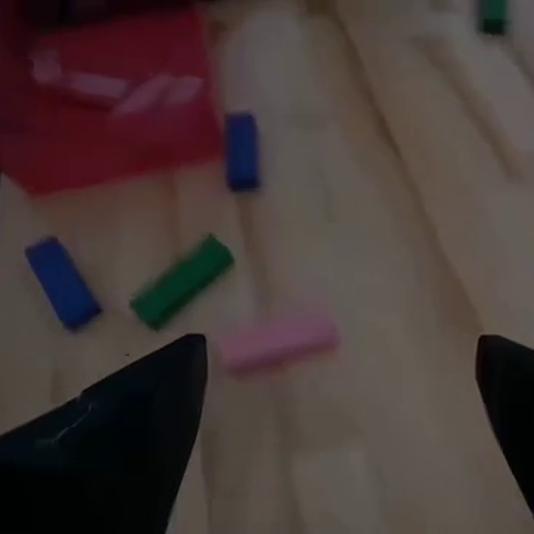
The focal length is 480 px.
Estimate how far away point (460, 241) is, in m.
0.347
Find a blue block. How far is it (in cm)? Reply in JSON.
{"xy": [61, 279], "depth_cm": 33.4}
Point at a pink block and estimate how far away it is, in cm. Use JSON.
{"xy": [278, 340], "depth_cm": 30.0}
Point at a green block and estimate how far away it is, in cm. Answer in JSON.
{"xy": [180, 279], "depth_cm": 32.6}
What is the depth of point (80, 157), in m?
0.377
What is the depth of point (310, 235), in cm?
35.8
